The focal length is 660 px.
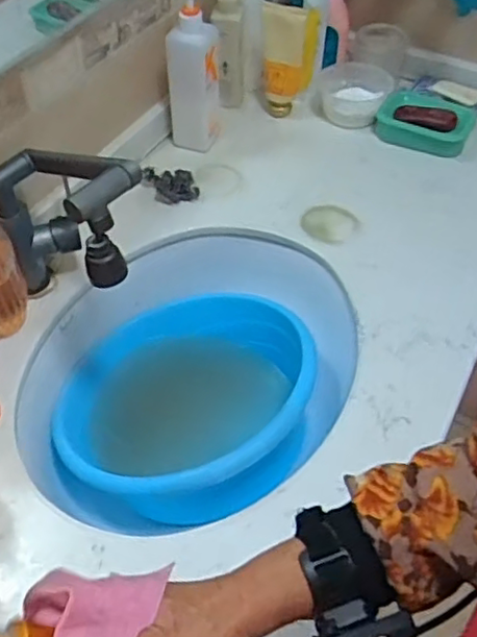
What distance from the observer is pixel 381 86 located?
1.094 metres

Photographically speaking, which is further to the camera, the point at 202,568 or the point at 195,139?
the point at 195,139

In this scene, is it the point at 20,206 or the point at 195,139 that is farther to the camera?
the point at 195,139

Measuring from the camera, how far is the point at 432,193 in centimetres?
98.6

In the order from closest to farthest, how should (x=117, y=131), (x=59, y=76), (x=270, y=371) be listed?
1. (x=59, y=76)
2. (x=270, y=371)
3. (x=117, y=131)

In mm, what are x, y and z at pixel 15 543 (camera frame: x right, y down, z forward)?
(-207, 208, 620)

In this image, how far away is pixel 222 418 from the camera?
37.38 inches

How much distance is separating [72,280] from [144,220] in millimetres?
135

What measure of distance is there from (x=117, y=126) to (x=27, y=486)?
1.832 ft

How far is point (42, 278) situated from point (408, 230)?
0.494 metres

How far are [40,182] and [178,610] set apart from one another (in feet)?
1.946

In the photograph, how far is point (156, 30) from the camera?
2.906 feet

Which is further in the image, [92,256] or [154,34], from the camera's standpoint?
[154,34]

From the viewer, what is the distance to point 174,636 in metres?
0.398

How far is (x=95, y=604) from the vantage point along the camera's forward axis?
0.404 meters

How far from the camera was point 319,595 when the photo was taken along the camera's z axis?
16.98 inches

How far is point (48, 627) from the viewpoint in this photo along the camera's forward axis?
15.68 inches

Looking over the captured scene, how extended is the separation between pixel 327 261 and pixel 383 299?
3.80 inches

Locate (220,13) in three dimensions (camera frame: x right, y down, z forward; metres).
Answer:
(-0.027, -0.462, 0.976)

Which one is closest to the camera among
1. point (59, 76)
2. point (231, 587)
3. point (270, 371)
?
point (231, 587)

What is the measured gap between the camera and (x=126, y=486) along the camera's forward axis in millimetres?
683

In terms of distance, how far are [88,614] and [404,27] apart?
0.987 metres

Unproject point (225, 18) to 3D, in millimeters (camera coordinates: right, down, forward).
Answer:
(-19, -453, 976)
